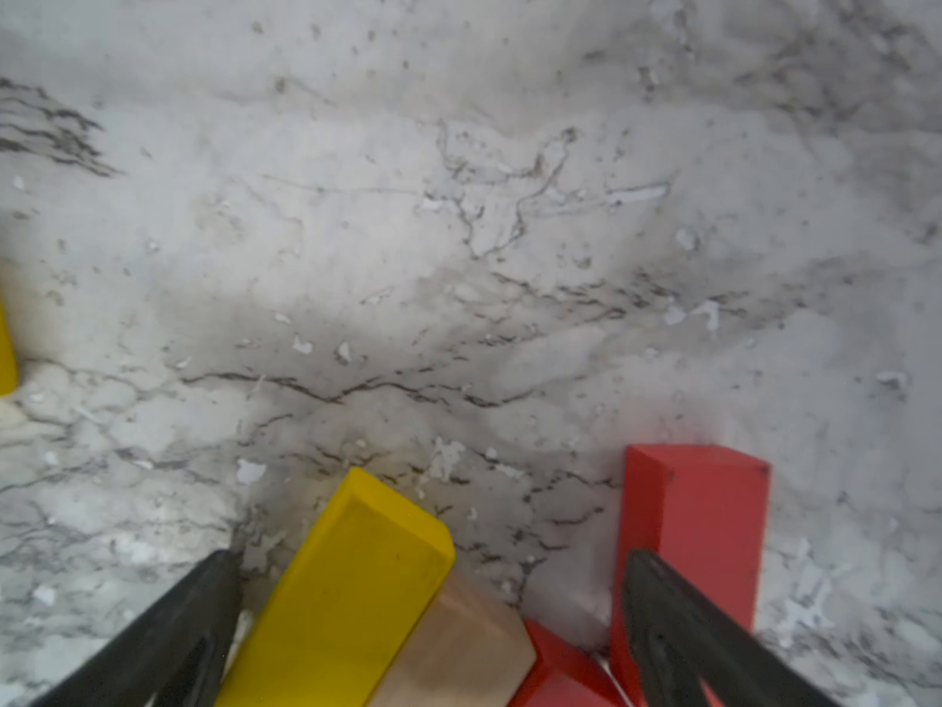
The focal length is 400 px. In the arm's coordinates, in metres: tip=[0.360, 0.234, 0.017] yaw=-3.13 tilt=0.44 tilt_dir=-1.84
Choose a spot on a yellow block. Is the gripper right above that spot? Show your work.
Yellow block: pixel (361, 580)
Going straight down, the gripper lands at: (423, 577)
Gap right in the image ≈ -0.015 m
Gap up in the image ≈ 0.004 m
Image right, in the arm's axes = (cos(yaw), sin(yaw)) = (cos(-3.13), sin(-3.13)) = (-1.000, -0.012)
Image up, in the arm's axes = (-sin(yaw), cos(yaw)) = (0.012, -1.000)
Move = gap right × image right + gap up × image up = -0.015 × (-1.000, -0.012) + 0.004 × (0.012, -1.000) = (0.015, -0.004) m
Target = tip + move = (0.360, 0.234) + (0.015, -0.004) = (0.375, 0.230) m
Length of the move = √(0.015² + (-0.004)²) = 0.016 m
Lined up (within 0.02 m)? 0.016 < 0.02, so yes
